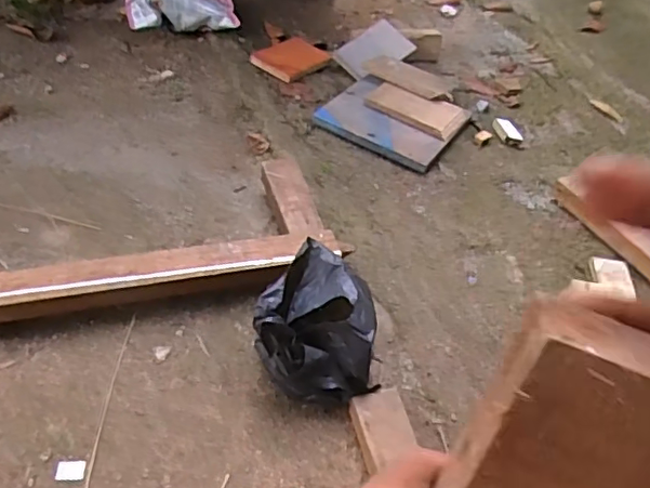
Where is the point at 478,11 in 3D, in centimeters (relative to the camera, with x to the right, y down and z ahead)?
(41.7, -63.2, 168.1)

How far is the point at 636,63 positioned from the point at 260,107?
3.209ft

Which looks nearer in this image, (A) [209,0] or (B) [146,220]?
(B) [146,220]

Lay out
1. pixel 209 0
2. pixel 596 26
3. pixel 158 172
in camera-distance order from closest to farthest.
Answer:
pixel 158 172 < pixel 209 0 < pixel 596 26

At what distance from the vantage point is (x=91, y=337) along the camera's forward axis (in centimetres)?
81.0

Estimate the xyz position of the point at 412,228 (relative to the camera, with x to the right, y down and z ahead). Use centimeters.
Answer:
(14.8, -2.5, 103.4)

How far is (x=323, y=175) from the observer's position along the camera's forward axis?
109.6 cm

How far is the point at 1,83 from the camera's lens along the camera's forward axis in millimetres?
1214

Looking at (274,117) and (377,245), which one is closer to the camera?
(377,245)

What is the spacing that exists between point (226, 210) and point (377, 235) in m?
0.260

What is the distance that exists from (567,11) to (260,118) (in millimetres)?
1033

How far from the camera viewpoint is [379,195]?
1.087 metres

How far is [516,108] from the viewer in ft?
4.377

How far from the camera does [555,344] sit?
18.4 centimetres

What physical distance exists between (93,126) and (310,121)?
1.383ft

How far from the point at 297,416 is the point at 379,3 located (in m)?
1.295

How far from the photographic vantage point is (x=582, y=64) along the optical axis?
152.0cm

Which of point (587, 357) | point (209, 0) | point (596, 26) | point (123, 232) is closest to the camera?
point (587, 357)

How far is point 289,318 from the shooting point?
2.476 ft

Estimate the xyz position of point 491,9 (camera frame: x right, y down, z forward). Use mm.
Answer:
(456, -643, 1695)

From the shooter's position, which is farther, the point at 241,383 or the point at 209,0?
the point at 209,0

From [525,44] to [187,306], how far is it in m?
1.172

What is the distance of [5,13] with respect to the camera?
4.551 ft
